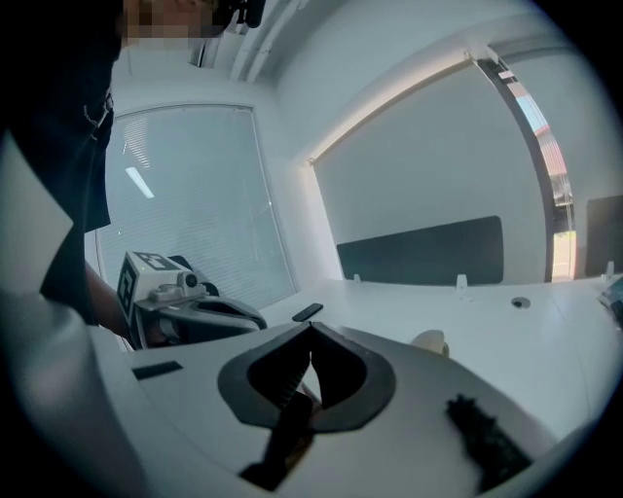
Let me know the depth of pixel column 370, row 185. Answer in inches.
Somewhere near 32.0 inches.
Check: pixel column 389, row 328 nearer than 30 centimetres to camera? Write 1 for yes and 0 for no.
0
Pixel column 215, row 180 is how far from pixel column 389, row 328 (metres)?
I get 1.167 metres.
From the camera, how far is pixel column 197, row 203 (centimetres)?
72.6 centimetres or so.
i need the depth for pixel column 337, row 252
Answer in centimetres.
The depth is 92.0 centimetres.
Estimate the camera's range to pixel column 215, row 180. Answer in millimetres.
795 millimetres from the camera.
